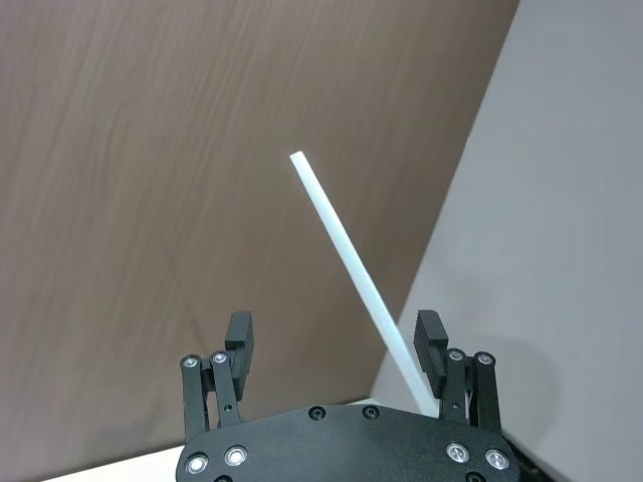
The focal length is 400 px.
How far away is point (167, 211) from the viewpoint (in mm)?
402

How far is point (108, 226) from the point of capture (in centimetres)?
36.4

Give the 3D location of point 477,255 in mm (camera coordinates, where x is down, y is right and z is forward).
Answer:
(25, 311, 781)

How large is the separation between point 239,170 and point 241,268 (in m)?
0.126

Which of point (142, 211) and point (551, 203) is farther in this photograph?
point (551, 203)

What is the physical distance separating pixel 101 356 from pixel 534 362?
68.2 cm

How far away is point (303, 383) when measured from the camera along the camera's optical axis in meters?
0.687

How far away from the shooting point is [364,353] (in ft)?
2.666

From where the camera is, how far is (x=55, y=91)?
0.998 ft

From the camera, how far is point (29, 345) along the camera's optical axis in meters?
0.347

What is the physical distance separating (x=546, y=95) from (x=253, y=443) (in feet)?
2.668

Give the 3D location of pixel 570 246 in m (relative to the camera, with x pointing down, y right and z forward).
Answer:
(0.006, 0.428, 0.672)

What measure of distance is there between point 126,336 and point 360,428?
0.357m

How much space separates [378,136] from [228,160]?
0.268 m

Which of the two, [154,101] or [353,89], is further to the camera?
[353,89]

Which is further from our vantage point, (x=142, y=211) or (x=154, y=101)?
(x=142, y=211)

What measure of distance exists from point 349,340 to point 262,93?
1.595ft

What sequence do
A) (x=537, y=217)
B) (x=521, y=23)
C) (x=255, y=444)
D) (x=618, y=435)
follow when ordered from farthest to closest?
(x=521, y=23)
(x=537, y=217)
(x=618, y=435)
(x=255, y=444)

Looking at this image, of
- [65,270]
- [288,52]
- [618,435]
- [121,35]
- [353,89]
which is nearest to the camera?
[121,35]

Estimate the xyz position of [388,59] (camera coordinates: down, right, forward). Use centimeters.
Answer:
(-26.5, 9.8, 56.8)

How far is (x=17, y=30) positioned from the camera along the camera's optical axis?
10.97 inches

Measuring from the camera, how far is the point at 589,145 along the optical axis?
668 mm

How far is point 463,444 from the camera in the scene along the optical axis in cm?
12.9
